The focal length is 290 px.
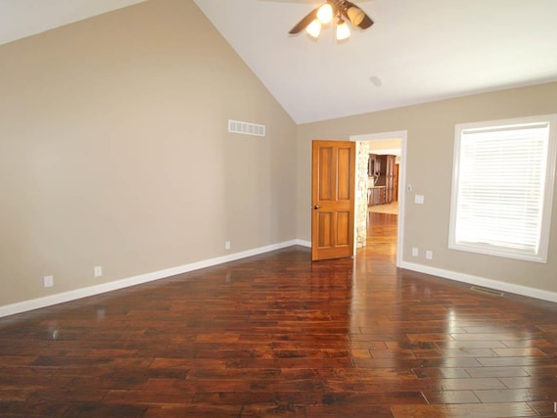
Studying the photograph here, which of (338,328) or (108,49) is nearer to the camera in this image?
(338,328)

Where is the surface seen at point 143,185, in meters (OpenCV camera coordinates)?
(-1.88, -0.33, 4.06)

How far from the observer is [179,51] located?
423 centimetres

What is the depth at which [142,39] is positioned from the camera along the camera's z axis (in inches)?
152

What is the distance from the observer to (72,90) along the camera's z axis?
133 inches

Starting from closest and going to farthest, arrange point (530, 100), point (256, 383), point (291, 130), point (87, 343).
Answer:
1. point (256, 383)
2. point (87, 343)
3. point (530, 100)
4. point (291, 130)

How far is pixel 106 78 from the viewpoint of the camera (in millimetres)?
3620

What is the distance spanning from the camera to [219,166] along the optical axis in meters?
4.94

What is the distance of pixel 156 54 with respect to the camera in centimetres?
401

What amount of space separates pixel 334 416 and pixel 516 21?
3.79 m

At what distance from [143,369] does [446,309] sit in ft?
10.3

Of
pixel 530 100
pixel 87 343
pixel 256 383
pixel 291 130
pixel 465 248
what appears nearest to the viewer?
pixel 256 383

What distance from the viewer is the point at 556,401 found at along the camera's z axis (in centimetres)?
192

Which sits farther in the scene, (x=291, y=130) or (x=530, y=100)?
(x=291, y=130)

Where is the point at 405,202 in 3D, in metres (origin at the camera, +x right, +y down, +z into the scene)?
(2.10, -0.11, 4.77)

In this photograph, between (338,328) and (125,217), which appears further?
(125,217)

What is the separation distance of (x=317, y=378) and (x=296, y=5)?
393cm

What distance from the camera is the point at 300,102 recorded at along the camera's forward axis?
5.52 meters

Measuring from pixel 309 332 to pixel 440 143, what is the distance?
340 centimetres

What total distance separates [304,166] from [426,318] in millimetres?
3866

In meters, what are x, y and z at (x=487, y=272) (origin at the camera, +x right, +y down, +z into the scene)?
(2.91, 0.89, 4.02)

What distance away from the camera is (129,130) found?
12.7 feet

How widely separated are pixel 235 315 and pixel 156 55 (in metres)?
3.60
